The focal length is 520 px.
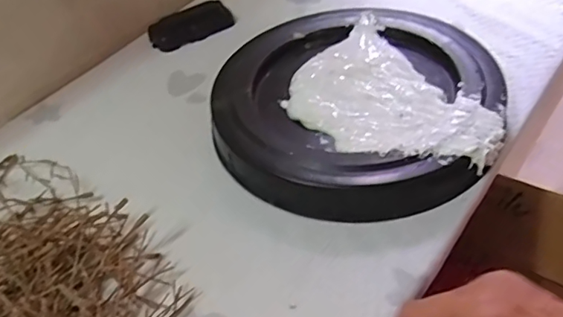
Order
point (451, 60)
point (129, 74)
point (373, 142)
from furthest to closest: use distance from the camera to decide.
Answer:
point (129, 74)
point (451, 60)
point (373, 142)

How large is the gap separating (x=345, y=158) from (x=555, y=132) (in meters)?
0.61

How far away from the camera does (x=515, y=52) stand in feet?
1.87

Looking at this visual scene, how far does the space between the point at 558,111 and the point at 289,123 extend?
1.895 feet

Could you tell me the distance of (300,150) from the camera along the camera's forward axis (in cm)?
44.8

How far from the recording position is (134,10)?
701mm

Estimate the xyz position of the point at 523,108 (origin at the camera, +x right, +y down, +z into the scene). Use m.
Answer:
(0.236, -0.049, 0.505)

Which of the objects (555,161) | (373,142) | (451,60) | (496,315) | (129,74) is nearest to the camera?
(496,315)

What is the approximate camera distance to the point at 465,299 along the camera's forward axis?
295 mm

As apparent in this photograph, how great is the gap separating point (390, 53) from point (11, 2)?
1.337 ft

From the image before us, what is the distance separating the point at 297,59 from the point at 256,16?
16.3cm

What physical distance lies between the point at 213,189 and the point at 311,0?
1.105ft

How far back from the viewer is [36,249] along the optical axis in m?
0.39

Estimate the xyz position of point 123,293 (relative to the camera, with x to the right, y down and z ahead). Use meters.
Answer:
(-0.120, 0.102, 0.394)

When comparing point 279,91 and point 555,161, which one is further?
point 555,161

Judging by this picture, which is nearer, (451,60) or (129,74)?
(451,60)

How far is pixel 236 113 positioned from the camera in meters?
0.49

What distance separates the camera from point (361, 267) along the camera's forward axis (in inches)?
15.72

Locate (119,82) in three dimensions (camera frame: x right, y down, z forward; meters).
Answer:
(-0.191, -0.089, 0.611)

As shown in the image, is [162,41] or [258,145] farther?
[162,41]

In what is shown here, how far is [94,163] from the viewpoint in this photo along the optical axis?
0.52 m

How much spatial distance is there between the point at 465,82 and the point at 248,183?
0.731 ft

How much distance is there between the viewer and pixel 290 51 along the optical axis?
1.864ft
